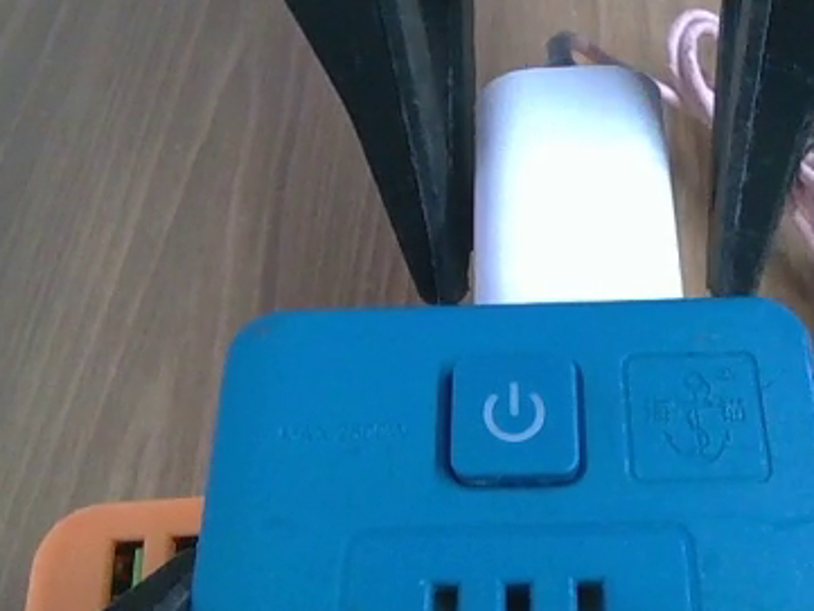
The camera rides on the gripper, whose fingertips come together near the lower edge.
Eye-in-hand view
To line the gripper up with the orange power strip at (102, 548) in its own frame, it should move 67 mm left and 25 mm down.
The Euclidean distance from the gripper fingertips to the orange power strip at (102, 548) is 80 mm.
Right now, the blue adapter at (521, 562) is 21 mm from the gripper tips.
